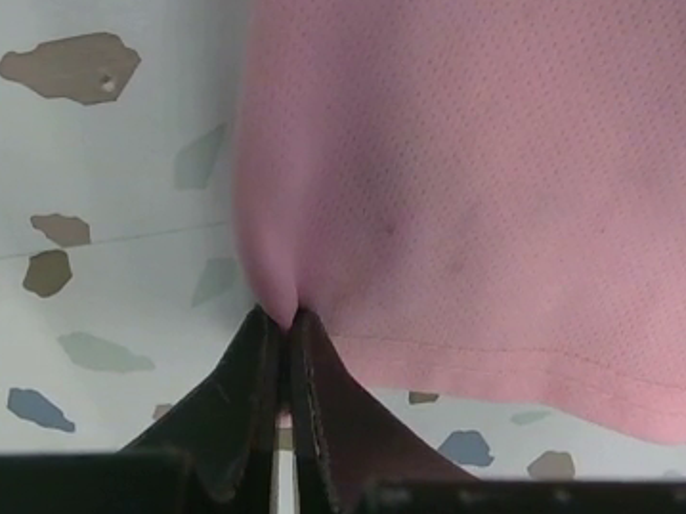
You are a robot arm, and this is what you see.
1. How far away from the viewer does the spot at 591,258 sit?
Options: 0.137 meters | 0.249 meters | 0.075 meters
0.137 meters
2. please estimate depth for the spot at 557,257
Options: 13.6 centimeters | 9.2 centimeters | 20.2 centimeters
13.6 centimeters
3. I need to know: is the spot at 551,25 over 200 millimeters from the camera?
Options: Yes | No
No
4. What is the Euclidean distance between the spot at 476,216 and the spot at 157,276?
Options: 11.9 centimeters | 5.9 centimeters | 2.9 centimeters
5.9 centimeters
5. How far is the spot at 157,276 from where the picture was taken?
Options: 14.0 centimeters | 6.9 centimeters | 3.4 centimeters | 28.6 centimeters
14.0 centimeters
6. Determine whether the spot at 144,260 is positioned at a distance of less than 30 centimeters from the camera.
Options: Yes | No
Yes
